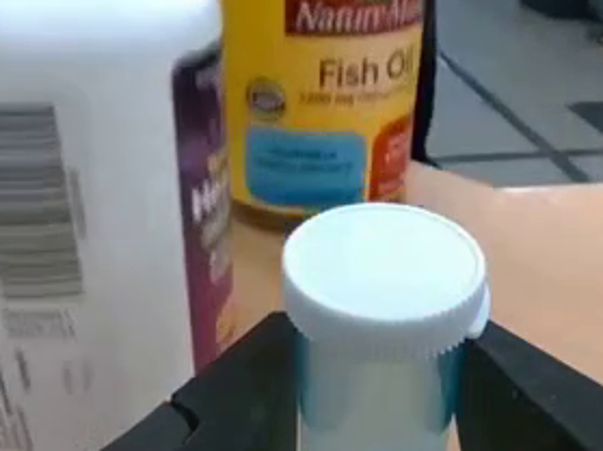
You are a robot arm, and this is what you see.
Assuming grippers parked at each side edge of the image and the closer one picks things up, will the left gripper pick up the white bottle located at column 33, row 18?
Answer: Yes
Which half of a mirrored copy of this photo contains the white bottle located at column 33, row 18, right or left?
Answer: Right
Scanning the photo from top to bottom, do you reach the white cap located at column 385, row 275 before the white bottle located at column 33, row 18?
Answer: No
